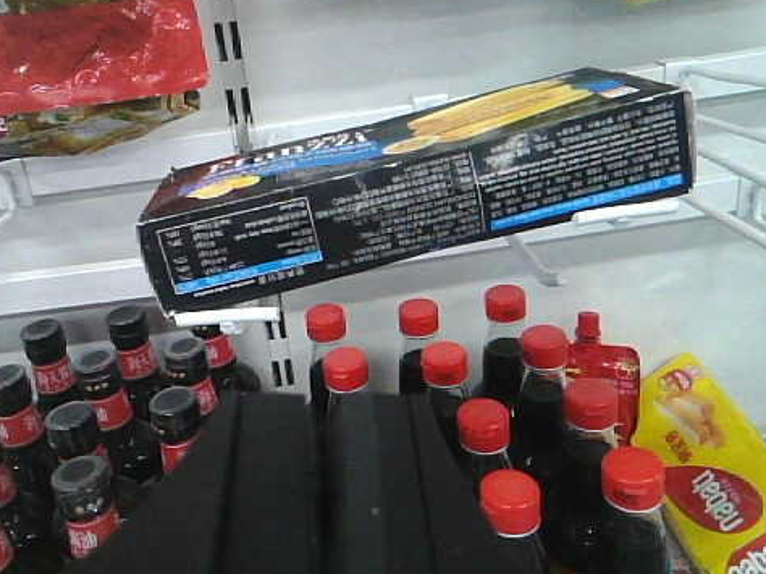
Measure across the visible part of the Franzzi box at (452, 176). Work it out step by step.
Physical size ~ 19.5 cm
Edges: (140, 254), (693, 117)
Size in pixels = sqrt((693 - 140)**2 + (254 - 117)**2) = 570 px
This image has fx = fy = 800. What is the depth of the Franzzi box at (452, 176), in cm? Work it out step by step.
Depth = focal length * physical size / size in pixels = 800 * 19.5 / 570 = 27.4 cm
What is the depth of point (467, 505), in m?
0.088
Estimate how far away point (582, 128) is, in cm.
27.2
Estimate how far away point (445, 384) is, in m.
0.553
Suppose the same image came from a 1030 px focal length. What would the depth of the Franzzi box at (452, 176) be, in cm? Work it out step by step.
Depth = focal length * physical size / size in pixels = 1030 * 19.5 / 570 = 35.2 cm
